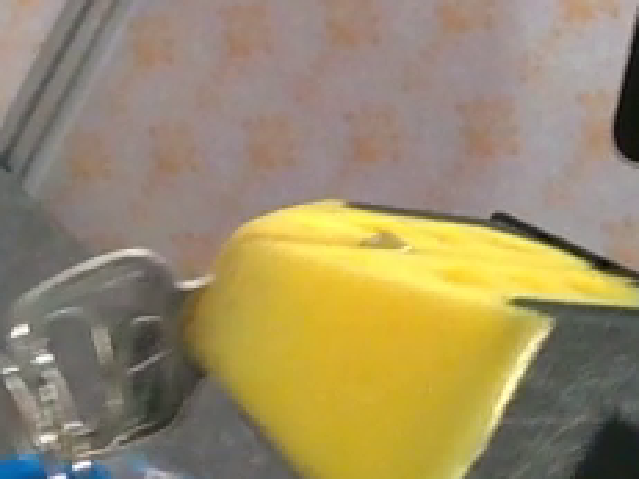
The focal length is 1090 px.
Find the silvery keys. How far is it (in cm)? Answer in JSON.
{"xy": [95, 350], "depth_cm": 12.5}
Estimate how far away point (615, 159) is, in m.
0.782
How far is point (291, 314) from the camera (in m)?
0.127
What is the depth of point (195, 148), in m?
0.928
